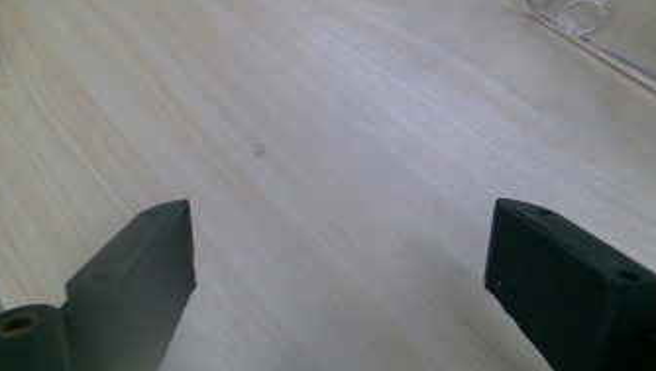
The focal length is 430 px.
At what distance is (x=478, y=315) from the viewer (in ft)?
0.476

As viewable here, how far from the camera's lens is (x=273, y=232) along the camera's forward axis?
0.571ft

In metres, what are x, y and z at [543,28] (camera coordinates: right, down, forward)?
(0.079, -0.058, 0.163)

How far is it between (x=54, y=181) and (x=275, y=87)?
0.432 ft

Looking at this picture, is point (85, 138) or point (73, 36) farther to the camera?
point (73, 36)

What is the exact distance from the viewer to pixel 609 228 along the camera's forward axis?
141mm

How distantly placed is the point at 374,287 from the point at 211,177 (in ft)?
0.285

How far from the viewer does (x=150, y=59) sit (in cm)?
21.8

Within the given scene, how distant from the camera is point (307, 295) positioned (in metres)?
0.164

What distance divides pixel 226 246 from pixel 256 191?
27 mm

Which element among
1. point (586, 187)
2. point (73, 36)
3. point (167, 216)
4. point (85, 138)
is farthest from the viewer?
point (73, 36)

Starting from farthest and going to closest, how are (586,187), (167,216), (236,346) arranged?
(236,346)
(586,187)
(167,216)

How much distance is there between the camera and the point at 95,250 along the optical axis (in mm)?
199

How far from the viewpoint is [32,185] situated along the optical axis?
0.221 meters

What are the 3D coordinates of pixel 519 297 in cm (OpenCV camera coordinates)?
(3.9, 2.3, 8.9)

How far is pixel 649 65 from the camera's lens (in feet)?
0.492

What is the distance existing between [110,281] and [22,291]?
192mm

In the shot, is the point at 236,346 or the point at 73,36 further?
the point at 73,36

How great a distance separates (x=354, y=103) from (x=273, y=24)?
0.059 m

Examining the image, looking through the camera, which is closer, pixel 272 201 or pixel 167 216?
pixel 167 216

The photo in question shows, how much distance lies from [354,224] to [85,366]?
113 mm

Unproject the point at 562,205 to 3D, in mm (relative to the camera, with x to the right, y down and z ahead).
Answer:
(78, 7, 147)

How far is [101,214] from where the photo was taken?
203mm
